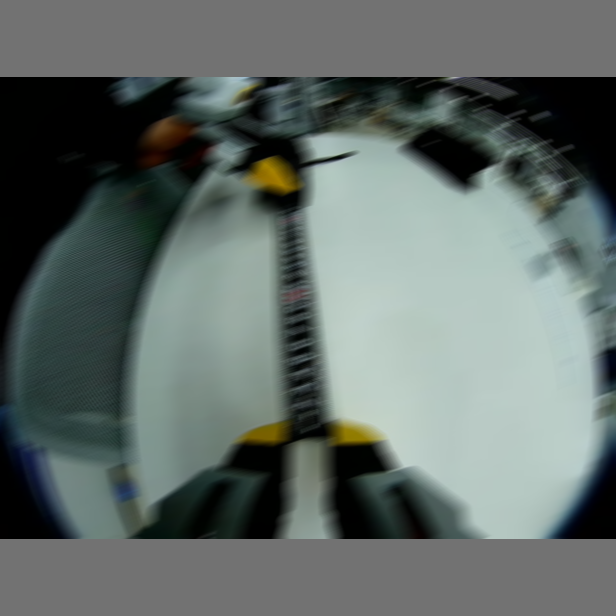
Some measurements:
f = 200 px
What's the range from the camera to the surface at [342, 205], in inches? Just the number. 8.6
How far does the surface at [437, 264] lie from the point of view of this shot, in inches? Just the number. 7.1
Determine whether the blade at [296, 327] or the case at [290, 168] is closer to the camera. blade
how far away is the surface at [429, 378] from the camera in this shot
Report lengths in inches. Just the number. 5.3
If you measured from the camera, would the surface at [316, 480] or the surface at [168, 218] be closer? surface at [316, 480]
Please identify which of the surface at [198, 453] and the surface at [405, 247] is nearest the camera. surface at [198, 453]
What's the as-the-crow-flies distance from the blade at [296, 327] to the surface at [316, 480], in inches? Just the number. 4.3
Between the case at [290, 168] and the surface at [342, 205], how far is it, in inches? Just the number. 3.1
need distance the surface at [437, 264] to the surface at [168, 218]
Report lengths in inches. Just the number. 15.4
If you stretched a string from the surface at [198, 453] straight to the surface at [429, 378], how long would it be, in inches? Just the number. 7.5
